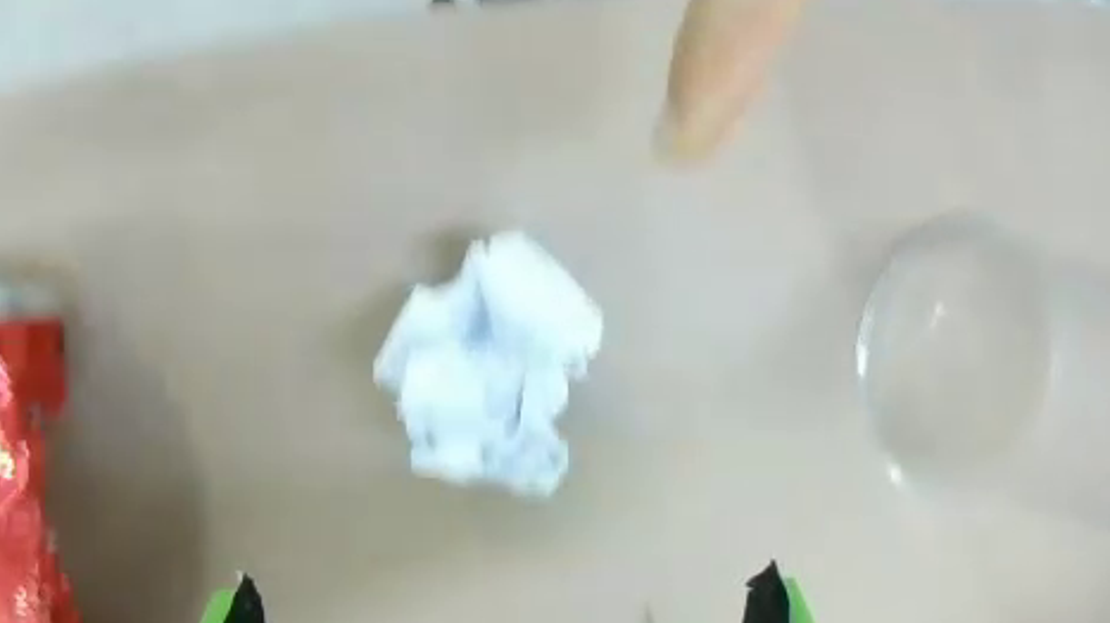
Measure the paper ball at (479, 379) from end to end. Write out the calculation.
Real size ~ 5.8 cm
Opposite edges: (453, 480), (519, 232)
Apparent size = sqrt((519 - 453)**2 + (480 - 232)**2) = 257 px
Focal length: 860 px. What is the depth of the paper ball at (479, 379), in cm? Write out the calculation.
Distance from the camera = focal length * real size / apparent size = 860 * 5.8 / 257 = 19.4 cm
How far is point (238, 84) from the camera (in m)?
0.200
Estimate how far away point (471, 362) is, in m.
0.185
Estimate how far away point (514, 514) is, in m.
0.228
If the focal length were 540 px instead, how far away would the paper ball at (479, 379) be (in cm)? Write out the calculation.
Distance from the camera = focal length * real size / apparent size = 540 * 5.8 / 257 = 12.2 cm
